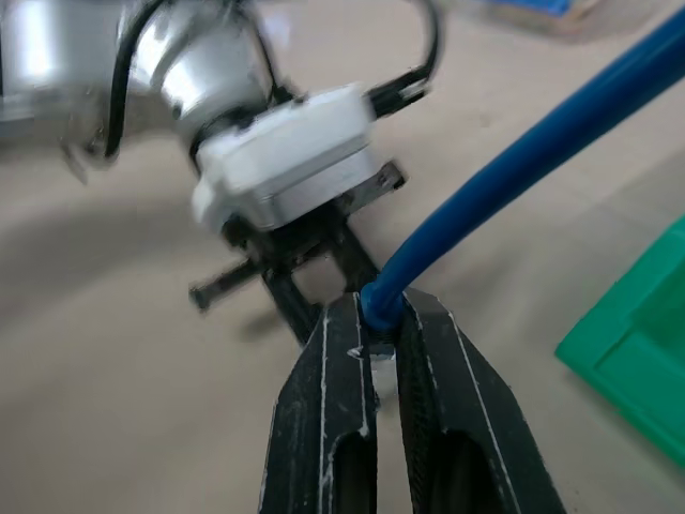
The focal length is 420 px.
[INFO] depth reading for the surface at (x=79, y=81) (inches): 7
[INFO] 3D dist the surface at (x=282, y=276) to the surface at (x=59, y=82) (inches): 5
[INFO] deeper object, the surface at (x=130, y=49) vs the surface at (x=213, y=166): surface at (x=130, y=49)
